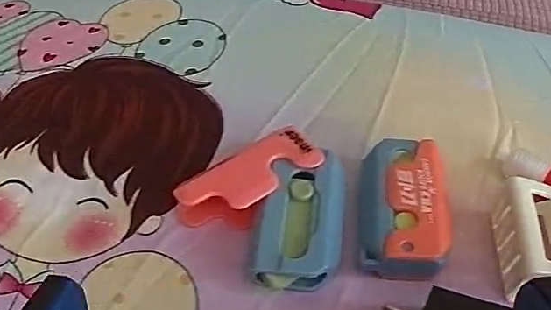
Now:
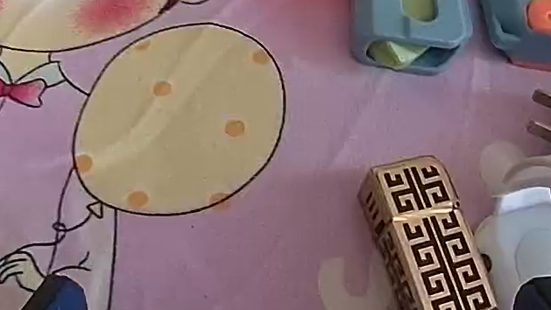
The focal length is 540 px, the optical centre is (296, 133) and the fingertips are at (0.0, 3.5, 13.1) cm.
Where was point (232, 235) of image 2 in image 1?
out of view
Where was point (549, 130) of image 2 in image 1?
out of view
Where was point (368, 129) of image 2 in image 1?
out of view
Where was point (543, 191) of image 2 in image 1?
out of view
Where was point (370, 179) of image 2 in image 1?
out of view
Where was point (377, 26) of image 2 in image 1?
[258, 263]
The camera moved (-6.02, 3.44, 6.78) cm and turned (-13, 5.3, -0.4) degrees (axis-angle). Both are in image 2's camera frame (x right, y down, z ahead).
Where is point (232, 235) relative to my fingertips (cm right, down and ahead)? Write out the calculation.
In image 1: out of view, so can't triangulate
Estimated depth: about 13.5 cm
Right of the camera = (x - centre x) * depth / focal length = (232 - 296) * 13.5 / 540 = -1.6 cm
Down from the camera = (y - centre y) * depth / focal length = (235 - 133) * 13.5 / 540 = 2.5 cm
From the fingertips = (right, down, depth) - fingertips = (-1.6, 2.5, 13.5) - (0.0, 3.5, 13.1) = (-1.6, -1.0, 0.4) cm
Between the fingers? maybe
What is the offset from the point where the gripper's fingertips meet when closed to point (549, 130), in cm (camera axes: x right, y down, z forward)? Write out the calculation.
In image 1: out of view, so can't triangulate
Estimated depth: about 15.5 cm
Right of the camera: about 7.9 cm
Down from the camera: about -0.1 cm
From the fingertips = (right, down, depth) - fingertips = (7.9, -0.1, 15.5) - (0.0, 3.5, 13.1) = (7.9, -3.6, 2.4) cm
Between the fingers? no
